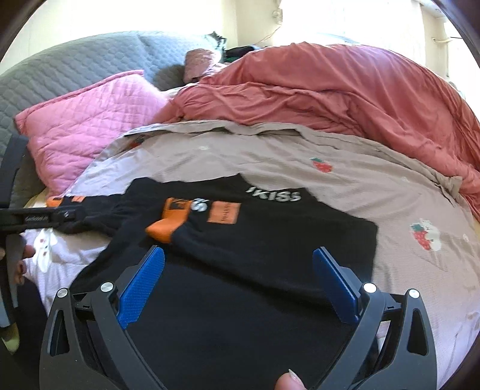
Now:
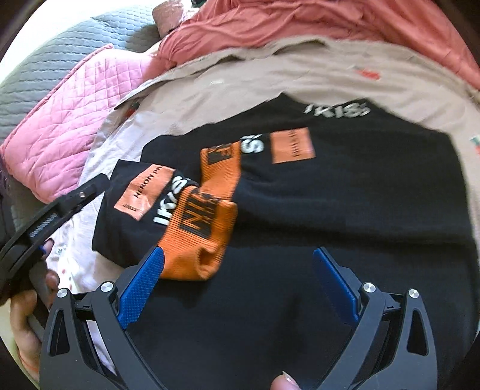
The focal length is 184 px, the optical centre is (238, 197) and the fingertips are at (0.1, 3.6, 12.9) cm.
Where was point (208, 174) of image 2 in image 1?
[166, 215]
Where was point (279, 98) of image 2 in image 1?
[234, 177]
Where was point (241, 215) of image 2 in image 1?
[174, 247]
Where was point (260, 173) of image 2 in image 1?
[196, 225]
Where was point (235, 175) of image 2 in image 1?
[180, 221]
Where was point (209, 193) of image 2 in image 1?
[161, 227]
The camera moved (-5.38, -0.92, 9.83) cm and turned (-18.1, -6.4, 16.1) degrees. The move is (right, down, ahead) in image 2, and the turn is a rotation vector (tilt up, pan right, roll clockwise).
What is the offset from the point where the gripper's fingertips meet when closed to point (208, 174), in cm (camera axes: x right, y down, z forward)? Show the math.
Same point in image 1: (166, 215)
Lens distortion: too large to triangulate
Depth by eye ≈ 20.0 cm
Right of the camera = (x − centre x) × depth ÷ focal length = (208 − 238) × 20.0 ÷ 184 = -3.3 cm
Down from the camera = (y − centre y) × depth ÷ focal length = (174 − 197) × 20.0 ÷ 184 = -2.5 cm
Offset = (right, down, depth) − fingertips = (-3.3, -2.5, 20.0) − (0.1, 3.6, 12.9) = (-3.4, -6.1, 7.1) cm
Between the fingers? no
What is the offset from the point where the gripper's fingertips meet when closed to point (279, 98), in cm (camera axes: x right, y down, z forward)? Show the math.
Same point in image 1: (234, 177)
Lens distortion: too large to triangulate
Depth by eye ≈ 22.8 cm
Right of the camera ≈ 5.7 cm
Down from the camera ≈ -13.9 cm
Offset = (right, down, depth) − fingertips = (5.7, -13.9, 22.8) − (0.1, 3.6, 12.9) = (5.6, -17.5, 9.9) cm
Between the fingers? no
